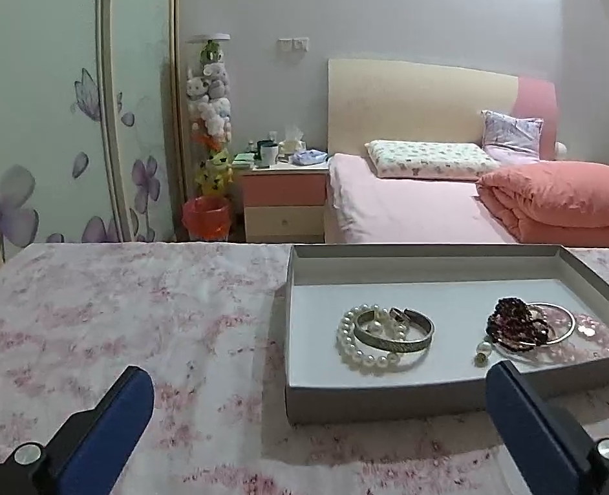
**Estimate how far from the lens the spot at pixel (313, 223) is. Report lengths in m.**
approx. 2.111 m

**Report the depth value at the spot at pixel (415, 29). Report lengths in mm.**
approx. 1995 mm

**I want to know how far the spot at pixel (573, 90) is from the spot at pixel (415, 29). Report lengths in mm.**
approx. 1176 mm

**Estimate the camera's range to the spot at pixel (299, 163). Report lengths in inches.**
approx. 80.7 in

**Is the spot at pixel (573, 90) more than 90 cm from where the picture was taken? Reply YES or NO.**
YES

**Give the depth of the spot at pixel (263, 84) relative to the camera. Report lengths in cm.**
approx. 213.4 cm

